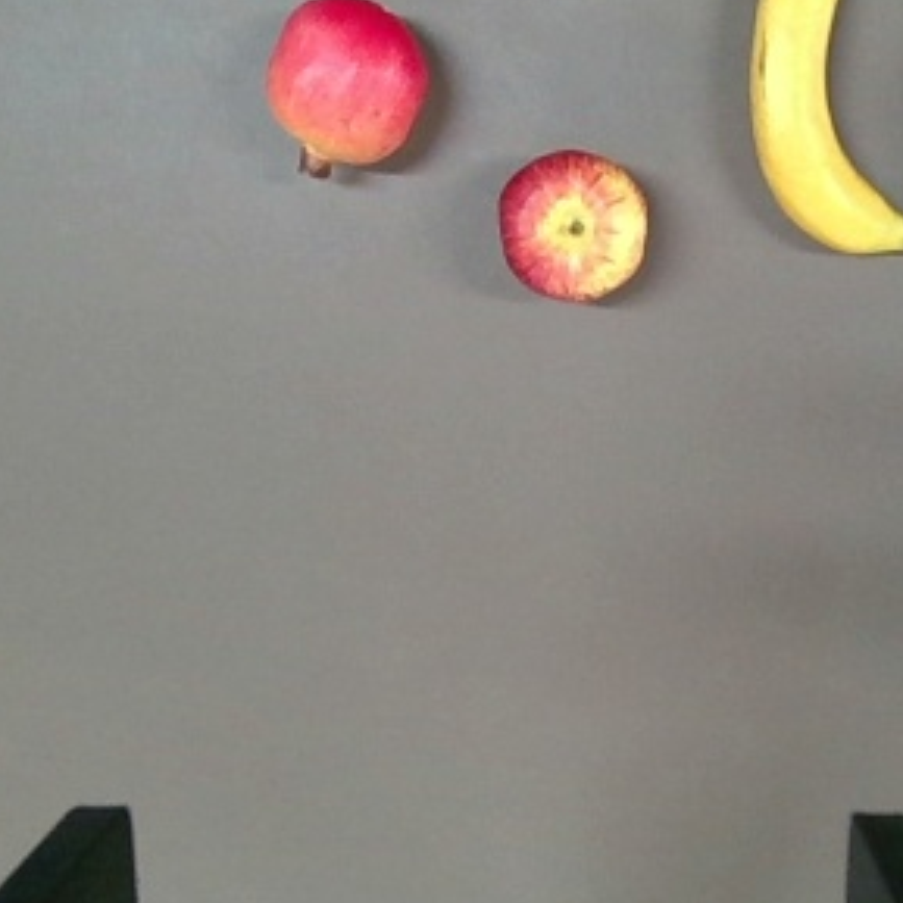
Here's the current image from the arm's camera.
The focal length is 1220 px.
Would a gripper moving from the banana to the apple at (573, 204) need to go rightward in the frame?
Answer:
no
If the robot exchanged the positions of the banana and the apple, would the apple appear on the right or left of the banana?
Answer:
right
